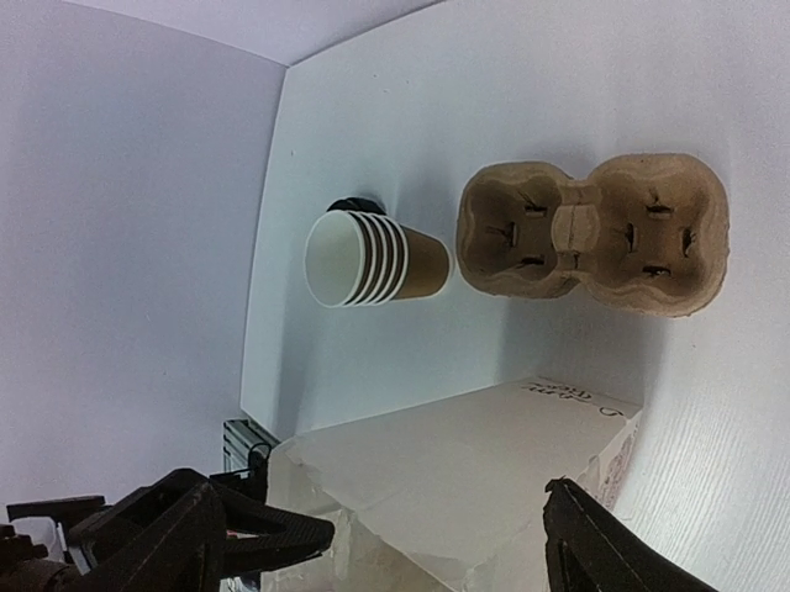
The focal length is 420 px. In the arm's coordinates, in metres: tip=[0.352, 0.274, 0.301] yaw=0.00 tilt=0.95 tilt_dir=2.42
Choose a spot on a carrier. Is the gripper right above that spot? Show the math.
Carrier: pixel (593, 234)
Where the gripper would land: (647, 381)
Error right in the picture ≈ -0.015 m
Error up in the picture ≈ 0.109 m
Picture right, in the arm's axes = (cos(yaw), sin(yaw)) = (cos(0.00), sin(0.00)) = (1.000, 0.000)
Picture up, in the arm's axes = (-sin(yaw), cos(yaw)) = (0.000, 1.000)
Move = error right * picture right + error up * picture up = -0.015 * (1.000, 0.000) + 0.109 * (0.000, 1.000) = (-0.015, 0.109) m
Goal = tip + move = (0.352, 0.274) + (-0.015, 0.109) = (0.337, 0.383) m
Distance to move = sqrt((-0.015)^2 + 0.109^2) = 0.110 m
Lined up (within 0.02 m)? 0.110 >= 0.02, so no
